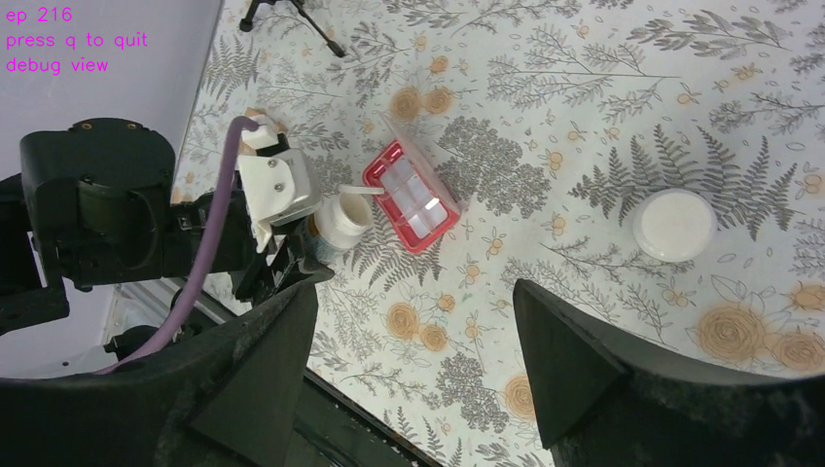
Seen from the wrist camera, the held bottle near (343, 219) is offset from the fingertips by 0.06 metres to the left.
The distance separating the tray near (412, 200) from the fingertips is 0.31 metres.
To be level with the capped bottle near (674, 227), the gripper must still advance 0.09 metres.
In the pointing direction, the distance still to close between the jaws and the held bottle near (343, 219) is 0.17 metres.
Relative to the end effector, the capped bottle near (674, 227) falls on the right.
